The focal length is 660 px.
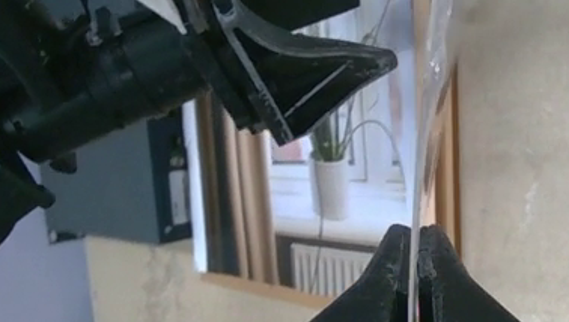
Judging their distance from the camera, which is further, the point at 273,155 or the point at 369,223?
the point at 273,155

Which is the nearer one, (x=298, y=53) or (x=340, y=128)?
(x=298, y=53)

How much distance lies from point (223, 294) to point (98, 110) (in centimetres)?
33.0

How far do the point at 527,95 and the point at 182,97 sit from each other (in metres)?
0.196

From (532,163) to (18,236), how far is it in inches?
28.31

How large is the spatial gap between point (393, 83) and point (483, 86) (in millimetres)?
72

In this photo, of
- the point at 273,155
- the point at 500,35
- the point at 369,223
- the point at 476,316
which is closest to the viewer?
the point at 476,316

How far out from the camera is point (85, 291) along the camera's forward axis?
3.110 feet

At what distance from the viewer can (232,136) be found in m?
0.610

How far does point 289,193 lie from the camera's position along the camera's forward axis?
0.551m

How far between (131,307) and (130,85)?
514 mm

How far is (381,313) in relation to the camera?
0.090 m

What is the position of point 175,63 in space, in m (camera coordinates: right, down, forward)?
(-0.054, -0.050, 0.358)

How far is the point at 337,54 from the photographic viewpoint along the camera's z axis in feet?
1.205

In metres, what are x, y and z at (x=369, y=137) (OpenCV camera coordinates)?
(0.062, -0.017, 0.471)

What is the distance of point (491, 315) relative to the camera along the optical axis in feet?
0.286

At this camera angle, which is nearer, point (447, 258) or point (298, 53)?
point (447, 258)

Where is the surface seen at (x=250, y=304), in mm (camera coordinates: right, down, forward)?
(-28, 133, 622)

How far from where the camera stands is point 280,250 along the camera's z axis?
0.570m

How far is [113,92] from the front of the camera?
1.200 ft

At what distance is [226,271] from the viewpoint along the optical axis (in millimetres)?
641

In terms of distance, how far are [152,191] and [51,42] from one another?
1.004ft

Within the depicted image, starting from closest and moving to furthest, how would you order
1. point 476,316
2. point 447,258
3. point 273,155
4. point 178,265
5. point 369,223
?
point 476,316, point 447,258, point 369,223, point 273,155, point 178,265
